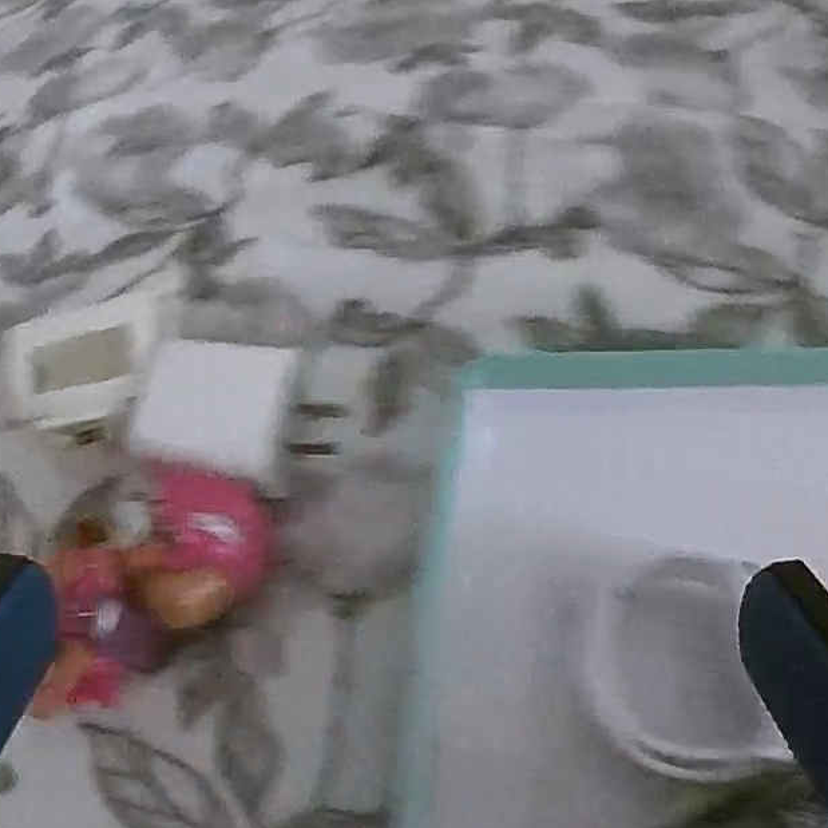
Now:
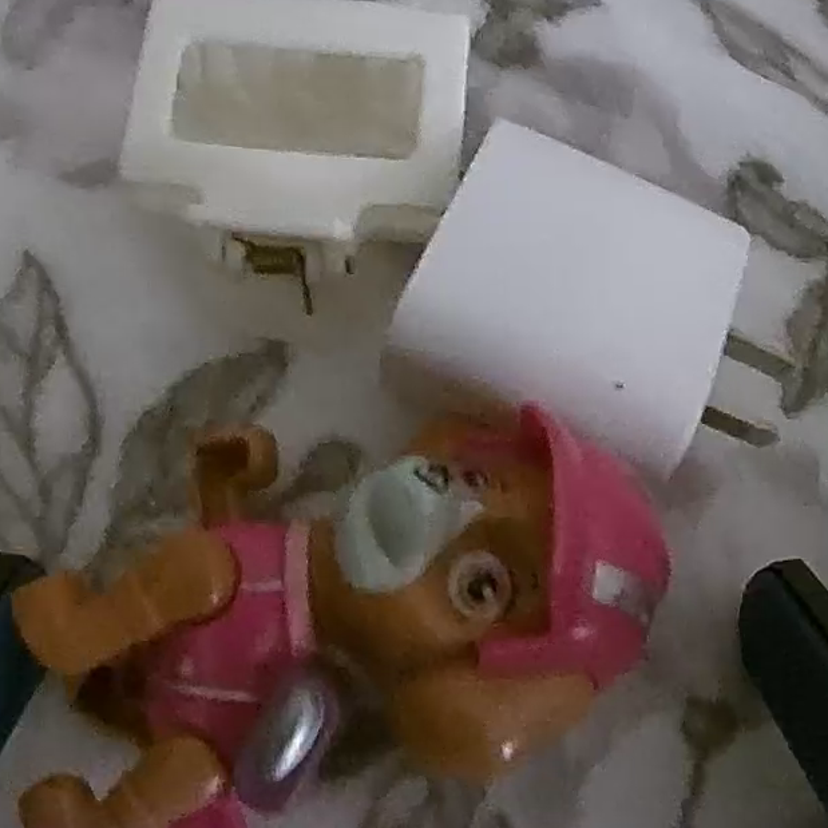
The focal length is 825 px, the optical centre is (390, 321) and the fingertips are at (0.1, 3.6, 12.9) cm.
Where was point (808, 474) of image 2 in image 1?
[388, 462]
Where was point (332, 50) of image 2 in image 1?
[87, 333]
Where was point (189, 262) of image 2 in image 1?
[60, 449]
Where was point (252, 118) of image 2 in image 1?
[62, 375]
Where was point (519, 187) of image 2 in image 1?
[174, 371]
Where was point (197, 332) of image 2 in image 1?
[73, 481]
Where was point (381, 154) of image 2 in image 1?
[119, 374]
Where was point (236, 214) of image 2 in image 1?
[62, 420]
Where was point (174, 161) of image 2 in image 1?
[36, 405]
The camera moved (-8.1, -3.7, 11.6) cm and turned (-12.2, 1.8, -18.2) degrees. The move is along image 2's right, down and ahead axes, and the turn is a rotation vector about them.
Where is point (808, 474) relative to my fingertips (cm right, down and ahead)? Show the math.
Match in image 1: (388, 462)
Lens distortion: too large to triangulate
Depth by eye ≈ 12.1 cm
Right of the camera ≈ 6.8 cm
Down from the camera ≈ 2.5 cm
Offset = (right, down, depth) - fingertips = (6.8, 2.5, 12.1) - (0.1, 3.6, 12.9) = (6.7, -1.1, -0.8) cm
Would the fingertips close on that exact spot? no
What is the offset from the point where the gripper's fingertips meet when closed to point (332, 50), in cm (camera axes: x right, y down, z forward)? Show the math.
Match in image 1: (87, 333)
Lens distortion: too large to triangulate
Depth by eye ≈ 11.9 cm
Right of the camera ≈ -0.9 cm
Down from the camera ≈ -4.1 cm
Offset = (right, down, depth) - fingertips = (-0.9, -4.1, 11.9) - (0.1, 3.6, 12.9) = (-1.0, -7.7, -1.0) cm
Would the fingertips close on that exact spot? no
